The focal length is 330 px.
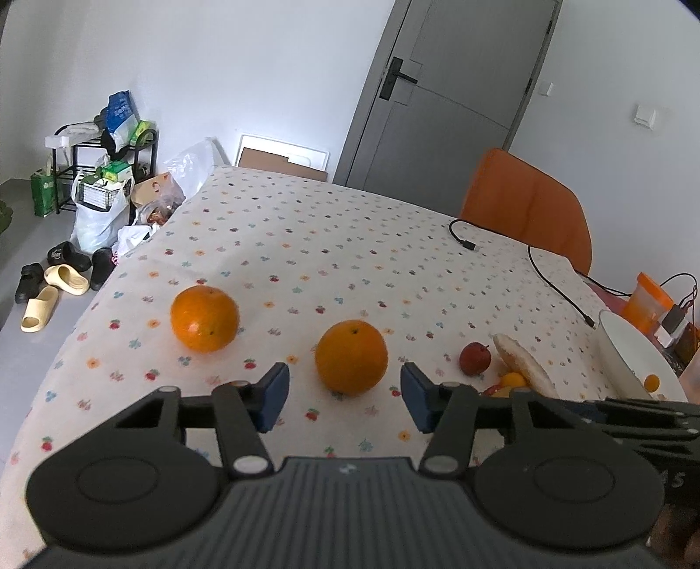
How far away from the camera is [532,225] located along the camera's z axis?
2.540 ft

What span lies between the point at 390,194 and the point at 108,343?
5.550 feet

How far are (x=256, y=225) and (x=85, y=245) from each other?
4.680ft

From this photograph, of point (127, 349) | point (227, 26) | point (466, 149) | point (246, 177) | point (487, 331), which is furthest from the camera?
point (466, 149)

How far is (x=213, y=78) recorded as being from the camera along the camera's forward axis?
4.121ft

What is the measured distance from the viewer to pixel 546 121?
50.17 inches

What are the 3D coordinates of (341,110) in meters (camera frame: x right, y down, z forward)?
(-0.039, -0.909, 1.443)

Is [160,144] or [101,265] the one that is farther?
[160,144]

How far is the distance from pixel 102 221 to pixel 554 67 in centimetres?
238.0

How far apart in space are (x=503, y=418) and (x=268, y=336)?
15.2 cm

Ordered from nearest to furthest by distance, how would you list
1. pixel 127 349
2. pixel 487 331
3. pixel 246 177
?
1. pixel 127 349
2. pixel 487 331
3. pixel 246 177

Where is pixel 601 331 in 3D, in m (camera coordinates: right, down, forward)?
(0.301, 0.045, 0.302)

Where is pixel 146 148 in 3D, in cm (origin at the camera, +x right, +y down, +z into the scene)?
(-106.1, -75.7, 134.8)

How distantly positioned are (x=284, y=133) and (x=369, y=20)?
0.74 meters

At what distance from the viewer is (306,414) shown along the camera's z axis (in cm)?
16.5

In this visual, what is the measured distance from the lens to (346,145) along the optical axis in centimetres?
153.3

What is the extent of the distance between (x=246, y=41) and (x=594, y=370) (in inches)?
68.93

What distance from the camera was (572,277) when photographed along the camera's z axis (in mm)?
533

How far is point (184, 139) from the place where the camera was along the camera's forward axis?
141.7 cm

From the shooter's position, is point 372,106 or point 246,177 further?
point 372,106

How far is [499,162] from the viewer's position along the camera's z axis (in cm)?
68.9

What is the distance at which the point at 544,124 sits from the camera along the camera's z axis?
1.29 m

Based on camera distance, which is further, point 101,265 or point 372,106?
point 372,106
